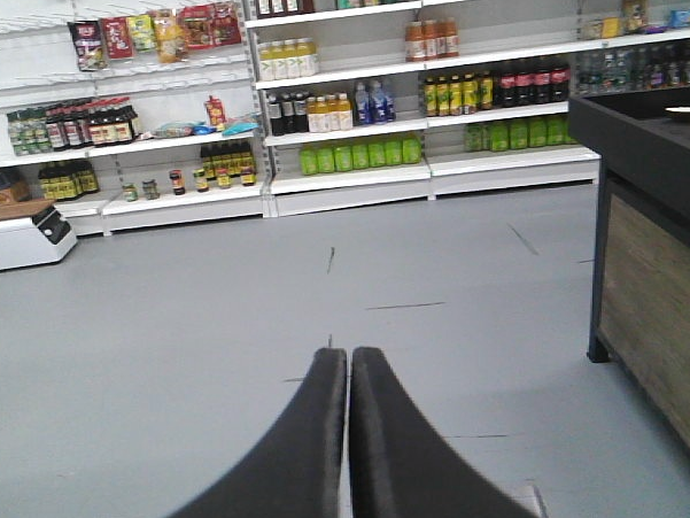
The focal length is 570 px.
Query: Of the two, the spot at pixel (578, 365) and the spot at pixel (108, 499), which is closest to the camera? Answer in a sentence.
Result: In the comparison between the spot at pixel (578, 365) and the spot at pixel (108, 499), the closer to the camera is the spot at pixel (108, 499).
Query: Of the two, the spot at pixel (504, 264) and the spot at pixel (435, 206), which is closest to the camera? Answer in a sentence.
Result: In the comparison between the spot at pixel (504, 264) and the spot at pixel (435, 206), the closer to the camera is the spot at pixel (504, 264).
Query: Of the two, the spot at pixel (56, 230) and the spot at pixel (319, 317), which is closest to the camera? Answer in a sentence.
Result: In the comparison between the spot at pixel (56, 230) and the spot at pixel (319, 317), the closer to the camera is the spot at pixel (319, 317).
Query: Please compute the straight-line distance between the spot at pixel (435, 206) and the spot at pixel (108, 499). Answer in a sentence.
Result: The distance from the spot at pixel (435, 206) to the spot at pixel (108, 499) is 2.16 m.
Query: In this picture, how far from the camera is the spot at pixel (486, 90)? Answer in a sentence.
Result: The z-distance from the camera to the spot at pixel (486, 90) is 3.13 m.
Query: What is the distance between the spot at pixel (504, 264) and the spot at pixel (486, 90), measured point to point? Answer in a sentence.
Result: The estimated distance from the spot at pixel (486, 90) to the spot at pixel (504, 264) is 1.26 m.
